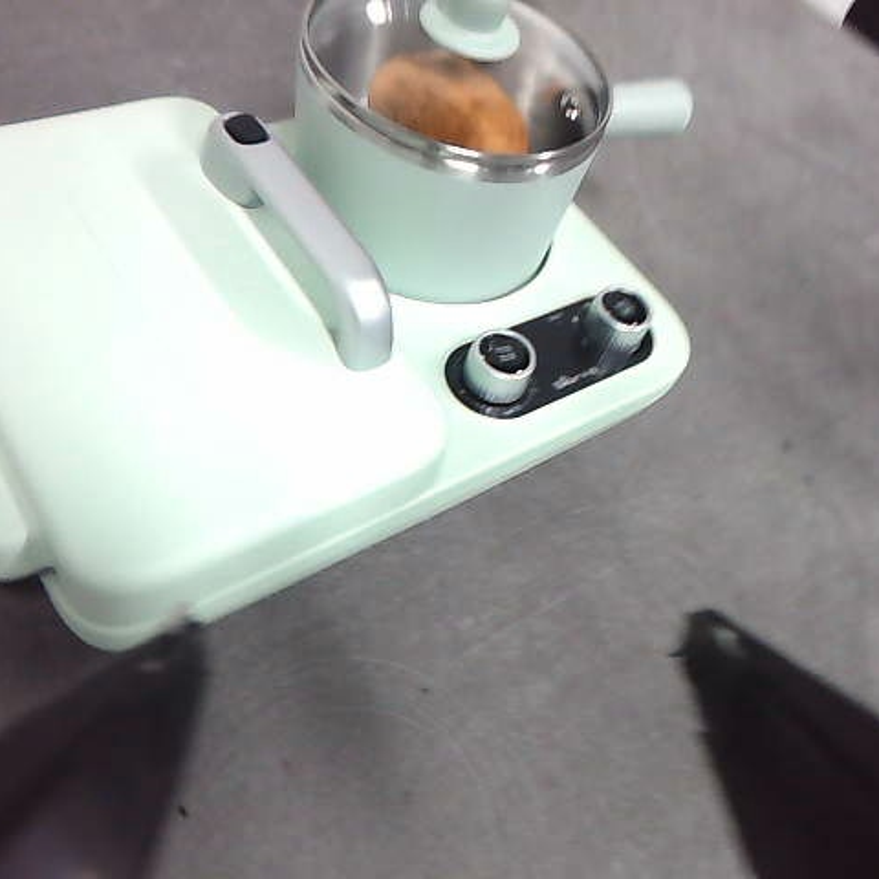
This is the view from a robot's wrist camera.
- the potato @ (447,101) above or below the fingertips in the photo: above
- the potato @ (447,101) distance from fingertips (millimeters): 347
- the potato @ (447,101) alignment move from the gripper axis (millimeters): left: 1 and up: 84
